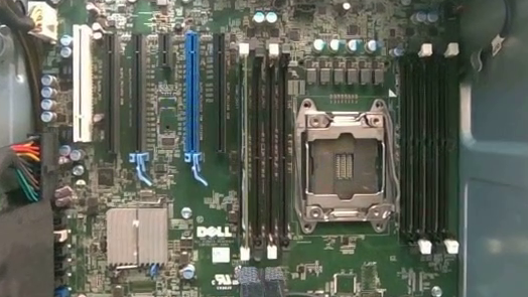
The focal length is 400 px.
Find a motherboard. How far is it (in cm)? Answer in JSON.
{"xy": [248, 120], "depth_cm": 30.8}
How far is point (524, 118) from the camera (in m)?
0.248
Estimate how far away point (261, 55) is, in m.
0.289
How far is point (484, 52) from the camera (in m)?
0.286
